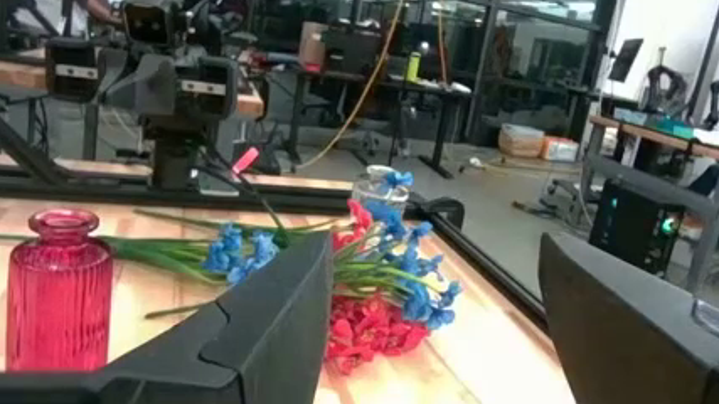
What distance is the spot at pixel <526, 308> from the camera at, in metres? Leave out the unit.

0.596

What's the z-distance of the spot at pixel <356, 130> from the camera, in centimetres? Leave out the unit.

503.7

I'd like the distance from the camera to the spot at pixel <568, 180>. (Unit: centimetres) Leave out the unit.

466.4

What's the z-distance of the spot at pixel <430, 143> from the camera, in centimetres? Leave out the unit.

545.3

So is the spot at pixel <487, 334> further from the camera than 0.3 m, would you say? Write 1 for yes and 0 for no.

1

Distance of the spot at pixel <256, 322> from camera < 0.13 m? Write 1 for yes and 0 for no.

1

